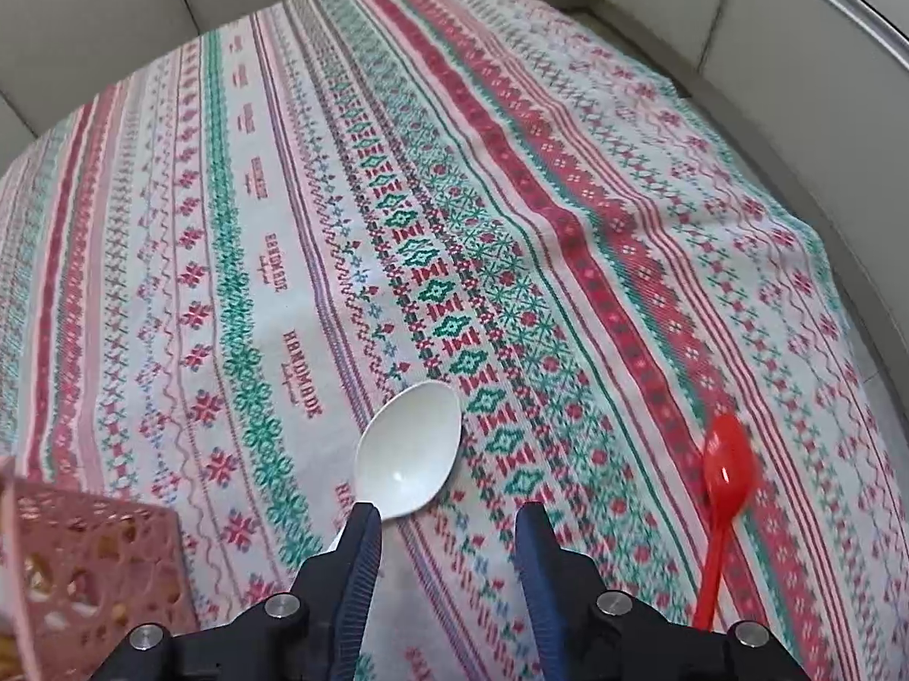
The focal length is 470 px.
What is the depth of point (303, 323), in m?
0.201
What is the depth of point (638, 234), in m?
0.212
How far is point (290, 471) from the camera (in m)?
0.185
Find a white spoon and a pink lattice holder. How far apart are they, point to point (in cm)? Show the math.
White spoon: at (412, 438), depth: about 17.5 cm
Pink lattice holder: at (99, 565), depth: about 11.8 cm
Difference across the image: about 11.3 cm
Depth difference = 17.5 - 11.8 = 5.7 cm
Distance = sqrt(difference across the image^2 + depth difference^2) = sqrt(11.3^2 + 5.7^2) = 12.7 cm
